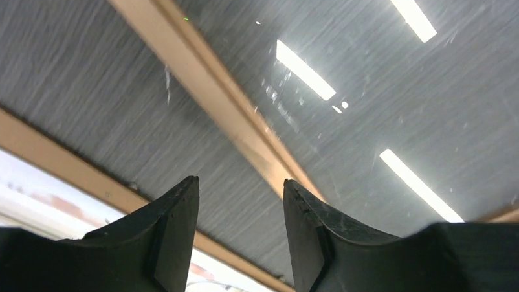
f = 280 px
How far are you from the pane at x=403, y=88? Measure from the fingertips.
11.2cm away.
